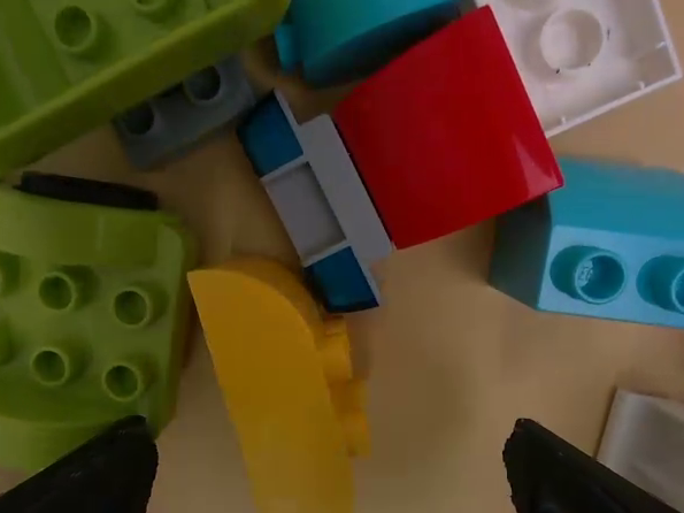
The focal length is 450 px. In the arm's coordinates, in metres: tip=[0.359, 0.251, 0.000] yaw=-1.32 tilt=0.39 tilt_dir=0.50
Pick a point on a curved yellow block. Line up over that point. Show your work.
Curved yellow block: at (276, 396)
Where the gripper would land: (328, 443)
Gap right in the picture: about -0.008 m
Gap up in the picture: about 0.014 m
Picture right, in the arm's axes = (cos(yaw), sin(yaw)) = (cos(-1.32), sin(-1.32)) = (0.248, -0.969)
Picture up, in the arm's axes = (-sin(yaw), cos(yaw)) = (0.969, 0.248)
Move = gap right * picture right + gap up * picture up = -0.008 * (0.248, -0.969) + 0.014 * (0.969, 0.248) = (0.012, 0.011) m
Target = tip + move = (0.359, 0.251) + (0.012, 0.011) = (0.371, 0.262) m
Length of the move = sqrt(0.012^2 + 0.011^2) = 0.016 m
Already lined up (within 0.02 m)? 0.016 < 0.02, so yes
